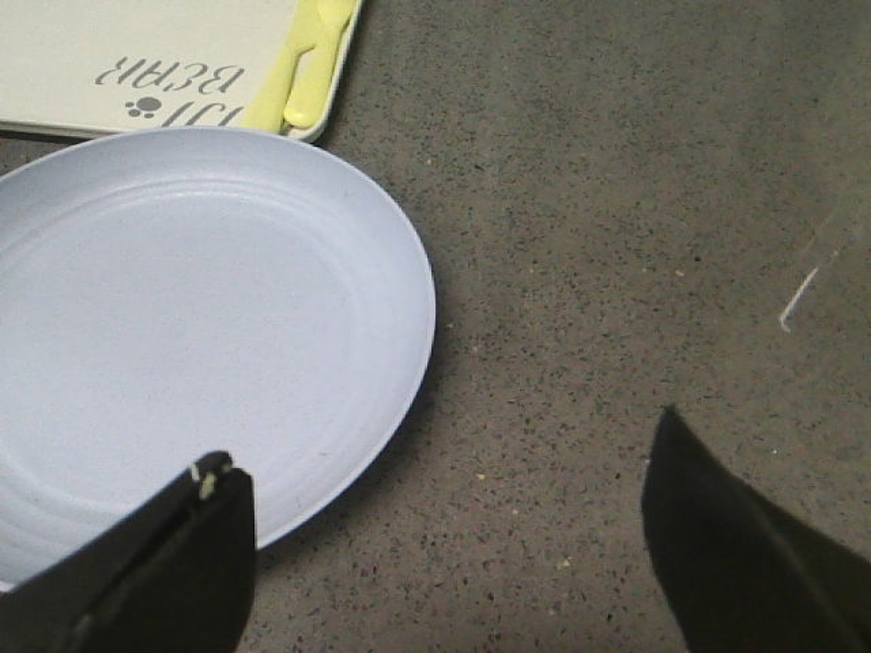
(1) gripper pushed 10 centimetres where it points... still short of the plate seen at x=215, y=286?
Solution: Yes
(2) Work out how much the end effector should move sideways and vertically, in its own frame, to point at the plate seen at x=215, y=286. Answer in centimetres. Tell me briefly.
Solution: Go 10.5 centimetres left and 2.9 centimetres down.
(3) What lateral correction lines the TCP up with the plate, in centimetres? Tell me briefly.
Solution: Roughly 10.5 centimetres left for the plate.
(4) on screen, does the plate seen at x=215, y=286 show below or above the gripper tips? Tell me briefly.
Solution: In the image, the plate seen at x=215, y=286 is above the gripper tips.
